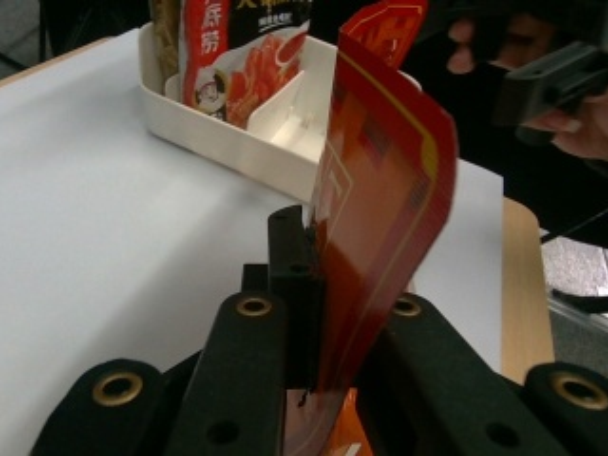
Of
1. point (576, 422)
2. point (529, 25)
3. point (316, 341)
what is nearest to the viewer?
point (576, 422)

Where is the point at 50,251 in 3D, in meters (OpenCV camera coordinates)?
(-0.174, 0.016, 0.267)

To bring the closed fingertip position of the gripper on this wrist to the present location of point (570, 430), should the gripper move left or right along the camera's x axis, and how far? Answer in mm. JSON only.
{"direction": "right", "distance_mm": 33}

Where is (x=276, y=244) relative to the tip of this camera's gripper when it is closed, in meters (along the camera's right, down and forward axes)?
(-0.005, -0.004, -0.020)

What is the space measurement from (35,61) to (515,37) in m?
1.771

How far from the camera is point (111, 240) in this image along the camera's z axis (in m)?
0.288

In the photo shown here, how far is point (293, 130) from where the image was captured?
448 mm

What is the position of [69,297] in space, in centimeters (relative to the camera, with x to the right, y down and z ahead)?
(-14.9, 4.4, 24.9)

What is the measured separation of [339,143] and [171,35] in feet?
1.002

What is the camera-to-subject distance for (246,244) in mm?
322

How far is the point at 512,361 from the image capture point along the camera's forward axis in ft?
1.109

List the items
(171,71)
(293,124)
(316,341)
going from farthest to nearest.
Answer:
1. (293,124)
2. (171,71)
3. (316,341)

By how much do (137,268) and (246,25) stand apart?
219 millimetres

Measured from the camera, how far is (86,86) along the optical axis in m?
0.410

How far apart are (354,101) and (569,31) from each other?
20.7cm

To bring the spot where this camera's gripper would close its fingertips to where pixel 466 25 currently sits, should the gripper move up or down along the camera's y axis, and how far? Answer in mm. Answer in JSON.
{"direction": "up", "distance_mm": 129}

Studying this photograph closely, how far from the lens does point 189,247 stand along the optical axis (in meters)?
0.303

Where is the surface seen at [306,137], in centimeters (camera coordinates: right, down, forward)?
(0.2, -9.7, 44.5)

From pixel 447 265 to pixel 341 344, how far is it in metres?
0.318

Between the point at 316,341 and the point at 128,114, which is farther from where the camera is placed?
the point at 128,114

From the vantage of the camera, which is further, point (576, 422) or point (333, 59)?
point (333, 59)

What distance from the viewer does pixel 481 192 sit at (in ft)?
1.537

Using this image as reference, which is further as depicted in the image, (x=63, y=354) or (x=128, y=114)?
(x=128, y=114)

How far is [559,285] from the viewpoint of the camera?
1.430m

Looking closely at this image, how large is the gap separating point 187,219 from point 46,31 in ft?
4.647

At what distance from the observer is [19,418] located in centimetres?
19.7

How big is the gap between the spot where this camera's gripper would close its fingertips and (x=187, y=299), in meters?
0.182
